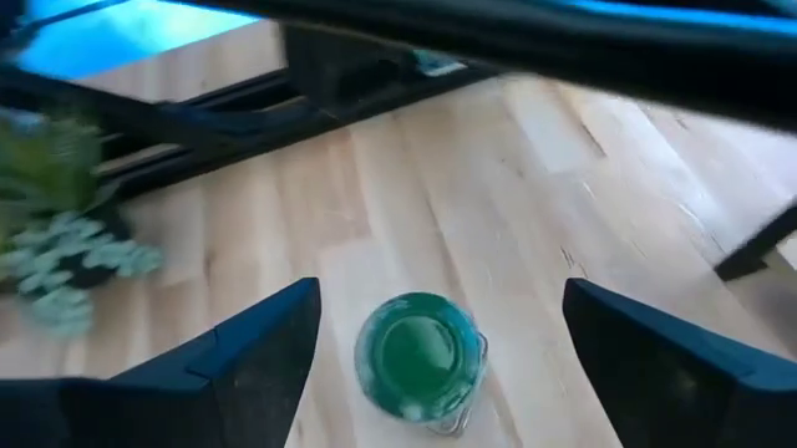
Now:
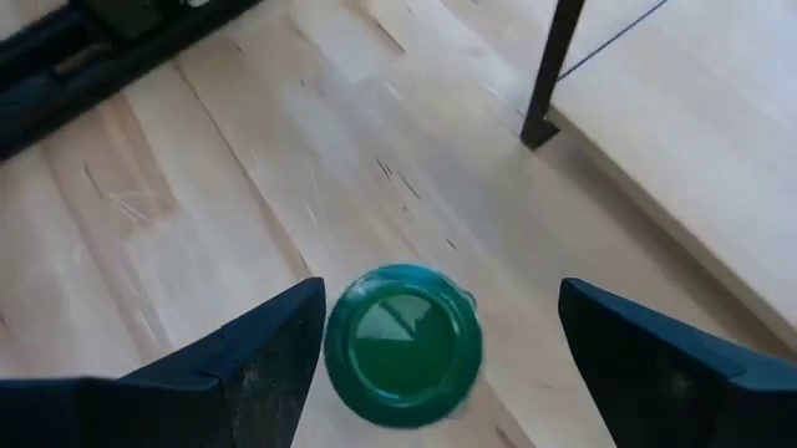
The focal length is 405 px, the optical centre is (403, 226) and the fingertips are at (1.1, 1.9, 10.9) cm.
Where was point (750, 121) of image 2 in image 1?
out of view
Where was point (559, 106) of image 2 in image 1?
[785, 253]
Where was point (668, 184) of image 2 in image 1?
out of view
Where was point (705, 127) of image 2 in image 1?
out of view
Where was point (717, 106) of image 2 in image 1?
out of view
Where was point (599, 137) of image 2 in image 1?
out of view
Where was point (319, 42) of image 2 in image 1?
[526, 128]
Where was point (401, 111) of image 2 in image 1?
[593, 208]
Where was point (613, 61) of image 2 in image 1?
out of view
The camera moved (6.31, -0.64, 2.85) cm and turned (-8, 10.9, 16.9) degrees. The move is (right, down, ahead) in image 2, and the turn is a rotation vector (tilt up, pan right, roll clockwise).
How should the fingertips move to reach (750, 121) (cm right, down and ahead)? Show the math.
Same point in image 1: out of view, so can't triangulate
Depth: about 18.0 cm
Right of the camera: about 15.6 cm
Down from the camera: about -4.7 cm
From the fingertips = (right, down, depth) - fingertips = (15.6, -4.7, 18.0) - (1.1, 1.9, 10.9) = (14.5, -6.6, 7.1) cm
Would closing now pinch that exact spot? no
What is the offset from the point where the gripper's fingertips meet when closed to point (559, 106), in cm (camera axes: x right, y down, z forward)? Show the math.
Same point in image 1: (785, 253)
Lens distortion: small
Corrected for the turn = (785, 253) rotated by (8, -10.9, -16.9) degrees = (651, 109)
Shift in x = 651 - 559 = 92 px
Pixels from centre = 651 - 403 = 248 px
Depth = (focal length * move right - pixels from centre * move ahead) / shift = (405 * 6.31 - 248 * 2.85) / 92 = (2555.55 - 706.8) / 92 = 1848.75 / 92 = 20.1 cm
Right of the camera = (x - centre x) * depth / focal length = (559 - 403) * 20.1 / 405 = 7.7 cm
Down from the camera = (y - centre y) * depth / focal length = (106 - 226) * 20.1 / 405 = -6.0 cm
From the fingertips = (right, down, depth) - fingertips = (7.7, -6.0, 20.1) - (1.1, 1.9, 10.9) = (6.6, -7.9, 9.2) cm
Would closing now pinch that exact spot? no
